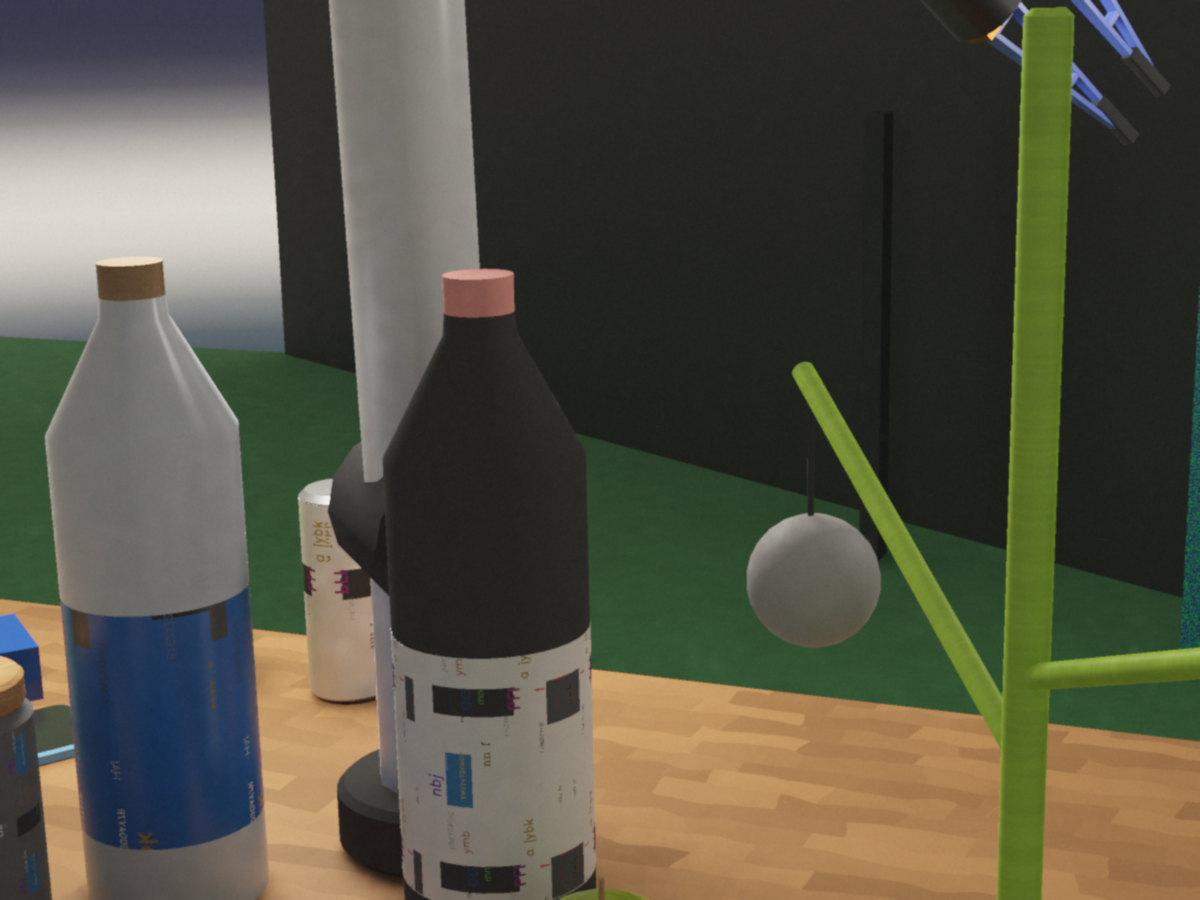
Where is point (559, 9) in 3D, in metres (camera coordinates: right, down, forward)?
(-0.101, -1.094, 4.658)

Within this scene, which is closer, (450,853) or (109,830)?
(450,853)

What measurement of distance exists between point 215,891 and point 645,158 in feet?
12.207

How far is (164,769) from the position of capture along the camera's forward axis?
2.854 ft

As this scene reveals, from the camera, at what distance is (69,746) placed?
1088 millimetres

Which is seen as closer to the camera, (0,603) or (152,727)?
(152,727)

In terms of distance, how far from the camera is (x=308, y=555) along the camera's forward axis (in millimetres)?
1147

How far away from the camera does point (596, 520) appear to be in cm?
407.4

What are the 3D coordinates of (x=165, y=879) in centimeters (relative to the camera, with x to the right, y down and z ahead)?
(-20.4, 20.2, 88.2)

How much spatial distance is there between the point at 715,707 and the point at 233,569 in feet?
1.238

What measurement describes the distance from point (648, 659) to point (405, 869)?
2385 millimetres

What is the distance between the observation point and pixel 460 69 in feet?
2.866

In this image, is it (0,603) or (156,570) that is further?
(0,603)

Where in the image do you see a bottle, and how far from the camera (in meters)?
[156, 608], 0.852 meters

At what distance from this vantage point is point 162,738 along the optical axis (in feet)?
2.842

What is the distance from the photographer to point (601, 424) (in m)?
4.799

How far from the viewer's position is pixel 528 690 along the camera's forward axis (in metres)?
0.794

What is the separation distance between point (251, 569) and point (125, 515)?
2.983 m
